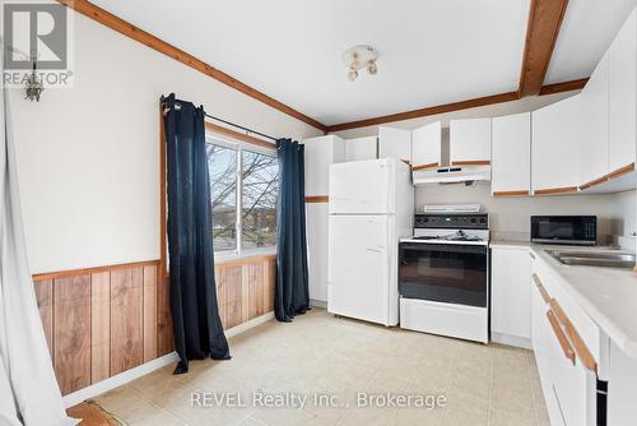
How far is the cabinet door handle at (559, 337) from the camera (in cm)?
122.6
